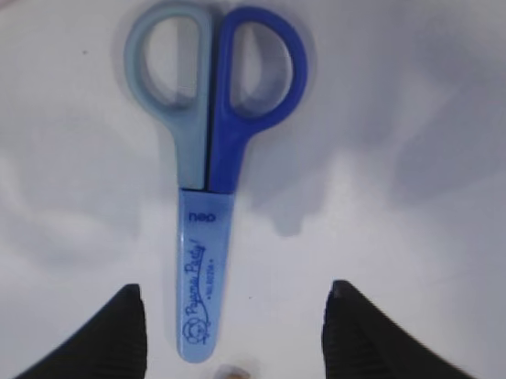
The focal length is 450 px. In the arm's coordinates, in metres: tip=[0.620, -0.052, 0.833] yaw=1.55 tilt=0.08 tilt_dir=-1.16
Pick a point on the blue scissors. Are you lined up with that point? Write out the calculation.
Blue scissors: at (210, 153)
Spot straight below the gripper: (237, 228)
Gap right in the picture ≈ -0.010 m
Gap up in the picture ≈ 0.027 m
Picture right, in the arm's axes = (cos(yaw), sin(yaw)) = (cos(1.55), sin(1.55)) = (0.021, 1.000)
Picture up, in the arm's axes = (-sin(yaw), cos(yaw)) = (-1.000, 0.021)
Move = gap right × picture right + gap up × picture up = -0.010 × (0.021, 1.000) + 0.027 × (-1.000, 0.021) = (-0.027, -0.009) m
New position = tip + move = (0.620, -0.052) + (-0.027, -0.009) = (0.593, -0.061) m
Distance to move = √((-0.027)² + (-0.009)²) = 0.028 m
Lined up (within 0.02 m)? 0.028 ≥ 0.02, so no
